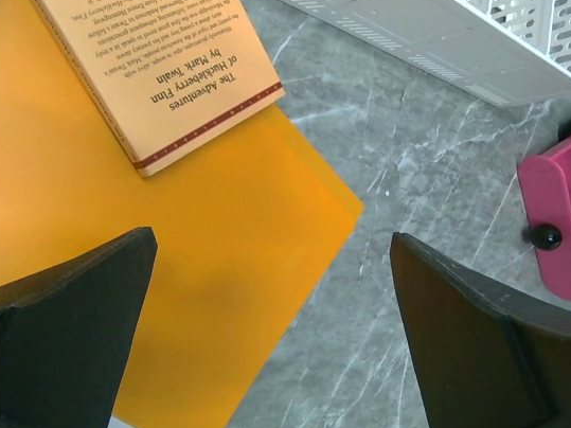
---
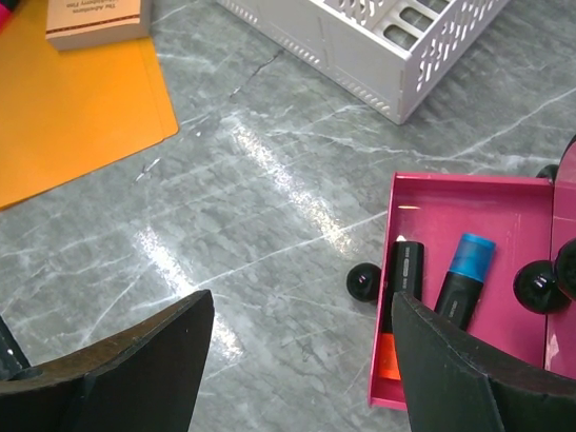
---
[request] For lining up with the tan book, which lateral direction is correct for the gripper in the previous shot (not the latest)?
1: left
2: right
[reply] 1
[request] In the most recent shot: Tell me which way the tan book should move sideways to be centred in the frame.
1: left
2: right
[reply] 2
